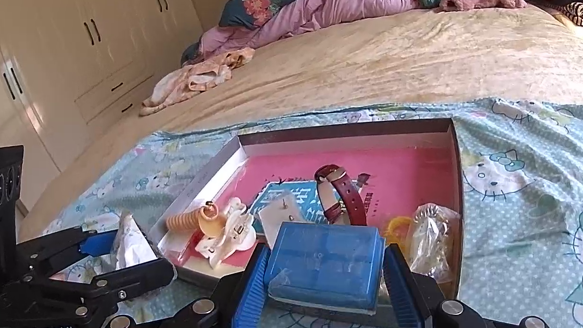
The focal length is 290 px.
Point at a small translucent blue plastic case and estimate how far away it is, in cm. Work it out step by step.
Location: (320, 266)
Opposite edges: (319, 308), (329, 224)
Size in the image = sqrt((329 - 319)^2 + (308 - 224)^2) = 85 px
True size: about 3.2 cm
Depth = focal length * true size / size in the image = 290 * 3.2 / 85 = 10.9 cm
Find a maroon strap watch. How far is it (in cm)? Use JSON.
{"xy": [331, 176], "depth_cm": 21.1}
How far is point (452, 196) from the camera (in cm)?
25.6
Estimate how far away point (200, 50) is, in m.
1.281
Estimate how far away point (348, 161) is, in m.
0.348
